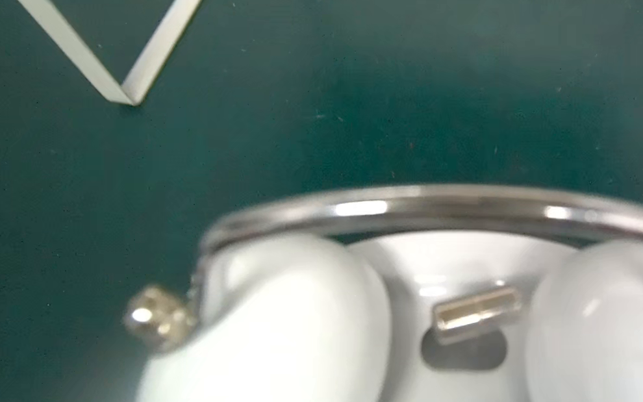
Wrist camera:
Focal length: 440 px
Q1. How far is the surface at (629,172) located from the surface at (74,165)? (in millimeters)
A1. 258

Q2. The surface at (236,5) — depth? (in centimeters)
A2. 28.1

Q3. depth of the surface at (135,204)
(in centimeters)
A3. 22.3

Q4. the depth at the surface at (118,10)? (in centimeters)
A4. 29.4

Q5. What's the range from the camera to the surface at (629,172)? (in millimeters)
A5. 176

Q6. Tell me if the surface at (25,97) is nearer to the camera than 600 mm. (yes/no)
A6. yes

